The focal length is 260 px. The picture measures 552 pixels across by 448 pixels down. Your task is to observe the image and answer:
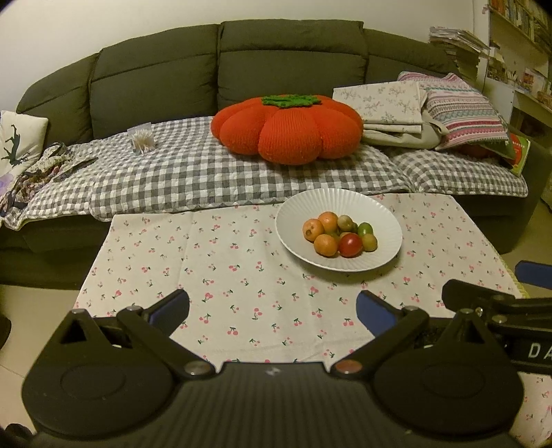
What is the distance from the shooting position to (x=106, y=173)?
0.517 m

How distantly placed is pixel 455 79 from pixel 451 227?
0.686 metres

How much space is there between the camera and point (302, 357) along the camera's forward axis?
0.275 metres

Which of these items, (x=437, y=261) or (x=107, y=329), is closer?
(x=107, y=329)

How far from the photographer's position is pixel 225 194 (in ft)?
1.633

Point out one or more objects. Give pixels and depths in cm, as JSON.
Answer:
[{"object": "sofa", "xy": [155, 69], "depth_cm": 77.9}, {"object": "cherry-print cloth", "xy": [207, 262], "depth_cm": 40.1}]

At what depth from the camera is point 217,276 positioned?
37.9 cm

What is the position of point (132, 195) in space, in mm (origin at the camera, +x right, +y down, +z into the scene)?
(-295, -78, 483)

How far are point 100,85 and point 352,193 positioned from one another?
108.5 cm

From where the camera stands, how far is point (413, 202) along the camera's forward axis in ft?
1.626

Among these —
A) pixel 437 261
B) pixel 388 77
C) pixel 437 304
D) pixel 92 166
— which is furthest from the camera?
pixel 388 77

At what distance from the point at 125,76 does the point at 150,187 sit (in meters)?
0.700

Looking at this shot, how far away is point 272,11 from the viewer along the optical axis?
817 mm

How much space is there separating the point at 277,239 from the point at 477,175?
0.625 meters

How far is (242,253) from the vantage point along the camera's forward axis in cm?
41.0

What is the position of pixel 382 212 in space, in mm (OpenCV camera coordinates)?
(198, -34, 434)

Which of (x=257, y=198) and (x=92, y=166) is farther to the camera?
(x=92, y=166)

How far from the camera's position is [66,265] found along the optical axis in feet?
1.882
